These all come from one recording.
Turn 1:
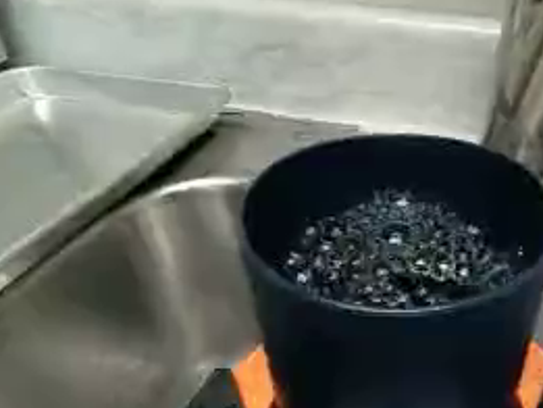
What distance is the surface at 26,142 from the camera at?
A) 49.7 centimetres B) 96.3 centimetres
A

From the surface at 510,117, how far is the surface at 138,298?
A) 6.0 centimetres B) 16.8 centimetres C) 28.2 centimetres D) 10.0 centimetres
C

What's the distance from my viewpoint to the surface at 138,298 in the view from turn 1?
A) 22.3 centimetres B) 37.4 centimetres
B

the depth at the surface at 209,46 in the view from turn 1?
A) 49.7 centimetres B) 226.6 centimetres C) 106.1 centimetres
A

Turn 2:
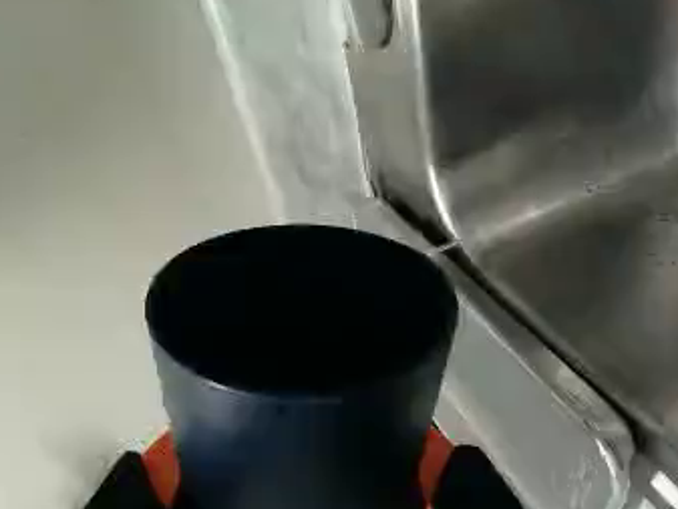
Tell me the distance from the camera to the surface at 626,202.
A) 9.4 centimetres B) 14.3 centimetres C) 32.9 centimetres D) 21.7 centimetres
C

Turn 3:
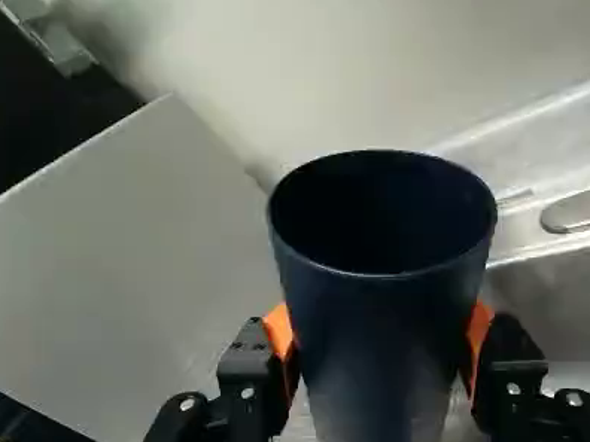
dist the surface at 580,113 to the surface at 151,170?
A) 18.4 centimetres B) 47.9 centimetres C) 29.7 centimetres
B

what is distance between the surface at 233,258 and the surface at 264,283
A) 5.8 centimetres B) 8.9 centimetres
A

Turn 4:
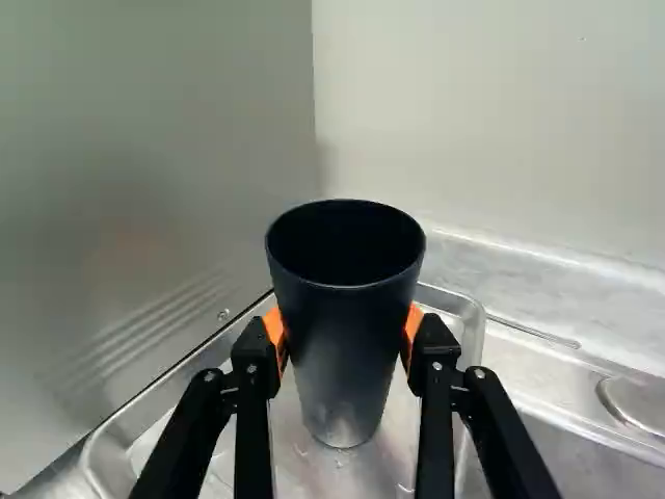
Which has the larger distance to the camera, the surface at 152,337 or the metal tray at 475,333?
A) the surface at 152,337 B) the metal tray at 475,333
B

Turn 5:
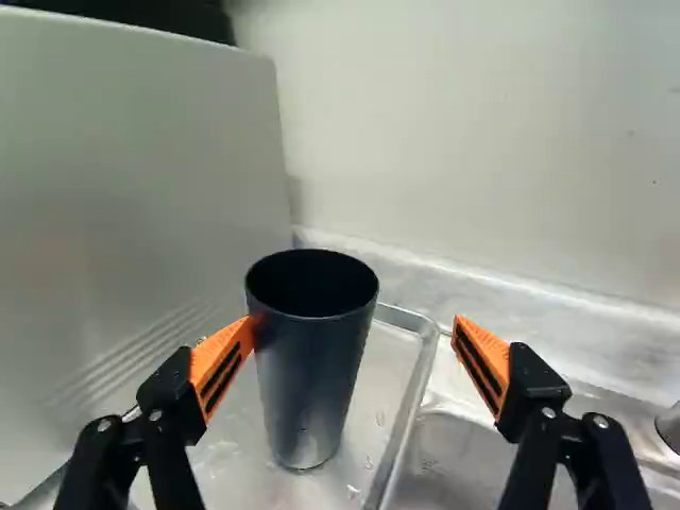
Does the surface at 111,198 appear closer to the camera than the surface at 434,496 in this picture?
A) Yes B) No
A

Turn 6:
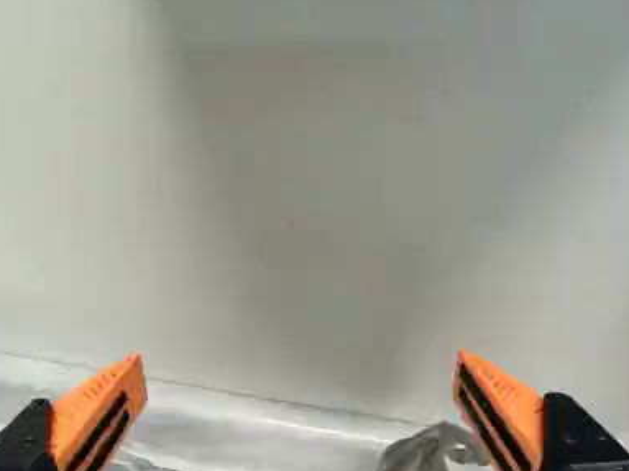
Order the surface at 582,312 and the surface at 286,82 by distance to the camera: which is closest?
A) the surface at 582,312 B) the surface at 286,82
B

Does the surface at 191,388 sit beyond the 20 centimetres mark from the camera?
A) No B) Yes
B

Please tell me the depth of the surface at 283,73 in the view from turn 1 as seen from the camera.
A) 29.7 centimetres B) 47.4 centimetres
B

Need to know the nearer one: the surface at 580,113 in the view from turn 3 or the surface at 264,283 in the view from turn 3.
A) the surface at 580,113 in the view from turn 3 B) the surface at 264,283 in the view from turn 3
A

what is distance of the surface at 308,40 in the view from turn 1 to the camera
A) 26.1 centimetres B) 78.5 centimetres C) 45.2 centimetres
C

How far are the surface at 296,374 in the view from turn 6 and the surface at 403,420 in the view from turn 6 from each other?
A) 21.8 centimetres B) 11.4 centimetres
B

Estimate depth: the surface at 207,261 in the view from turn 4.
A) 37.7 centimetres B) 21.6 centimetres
B

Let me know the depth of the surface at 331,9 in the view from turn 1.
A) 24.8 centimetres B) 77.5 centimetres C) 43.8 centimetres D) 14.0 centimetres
C

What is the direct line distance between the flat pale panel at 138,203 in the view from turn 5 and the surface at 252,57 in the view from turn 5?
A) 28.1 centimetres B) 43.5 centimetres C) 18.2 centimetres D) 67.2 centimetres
C

